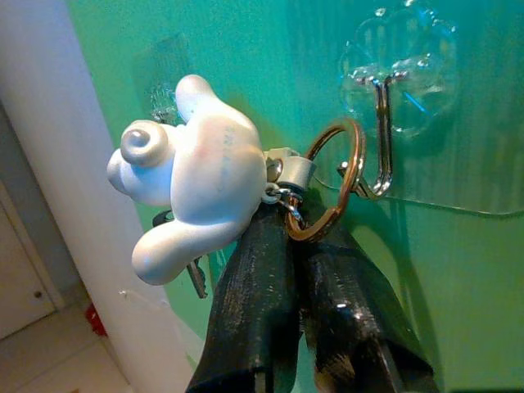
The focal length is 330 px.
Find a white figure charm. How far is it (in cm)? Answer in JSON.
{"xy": [202, 167], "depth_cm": 7.8}
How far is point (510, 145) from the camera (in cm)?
6.6
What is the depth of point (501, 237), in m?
0.07
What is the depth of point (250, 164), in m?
0.08
